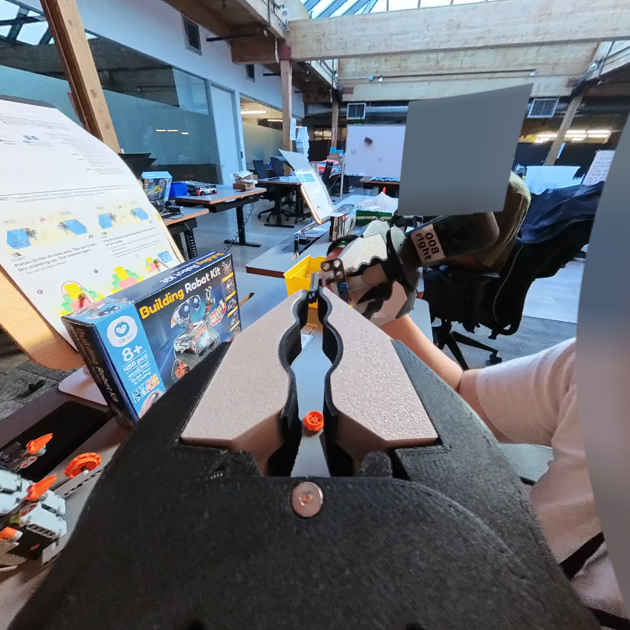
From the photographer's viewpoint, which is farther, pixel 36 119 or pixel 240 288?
pixel 240 288

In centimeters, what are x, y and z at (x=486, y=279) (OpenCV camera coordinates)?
(76.4, -16.0, 117.6)

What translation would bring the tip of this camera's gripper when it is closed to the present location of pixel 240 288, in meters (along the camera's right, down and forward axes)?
(-0.271, -0.080, 0.804)

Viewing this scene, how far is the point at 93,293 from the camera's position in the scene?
1.475 ft

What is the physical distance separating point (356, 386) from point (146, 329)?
0.443 meters

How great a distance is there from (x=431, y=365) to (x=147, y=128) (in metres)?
5.850

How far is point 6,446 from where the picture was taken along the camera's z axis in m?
0.429

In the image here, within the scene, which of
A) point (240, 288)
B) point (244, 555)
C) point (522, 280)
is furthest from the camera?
point (522, 280)

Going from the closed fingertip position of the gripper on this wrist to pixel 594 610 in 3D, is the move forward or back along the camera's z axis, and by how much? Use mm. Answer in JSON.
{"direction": "forward", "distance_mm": 72}

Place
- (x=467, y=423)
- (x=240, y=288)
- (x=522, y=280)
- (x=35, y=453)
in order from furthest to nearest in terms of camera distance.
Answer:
(x=522, y=280)
(x=240, y=288)
(x=35, y=453)
(x=467, y=423)

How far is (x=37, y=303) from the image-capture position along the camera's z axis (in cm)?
38.2

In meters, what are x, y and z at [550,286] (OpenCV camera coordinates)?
(2.450, -0.292, 2.751)

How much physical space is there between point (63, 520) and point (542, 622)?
1.658 feet

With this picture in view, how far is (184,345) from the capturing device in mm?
510

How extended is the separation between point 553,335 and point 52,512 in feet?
8.869

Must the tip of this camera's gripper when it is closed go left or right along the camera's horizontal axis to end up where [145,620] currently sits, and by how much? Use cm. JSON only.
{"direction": "left", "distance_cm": 2.4}

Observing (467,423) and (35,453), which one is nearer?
(467,423)

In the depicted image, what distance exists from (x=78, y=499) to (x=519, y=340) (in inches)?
94.07

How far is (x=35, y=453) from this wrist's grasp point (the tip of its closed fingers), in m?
0.404

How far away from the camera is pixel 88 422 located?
1.546 ft

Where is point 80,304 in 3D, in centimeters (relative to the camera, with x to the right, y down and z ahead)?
(-38.0, -1.6, 42.8)

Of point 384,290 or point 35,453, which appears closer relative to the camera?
point 384,290

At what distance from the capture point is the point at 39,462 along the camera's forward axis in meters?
0.409

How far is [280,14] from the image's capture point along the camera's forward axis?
4956 millimetres

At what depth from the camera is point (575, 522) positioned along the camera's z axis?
0.879 ft

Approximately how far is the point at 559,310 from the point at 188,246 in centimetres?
338.6

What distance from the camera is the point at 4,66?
281.1 cm
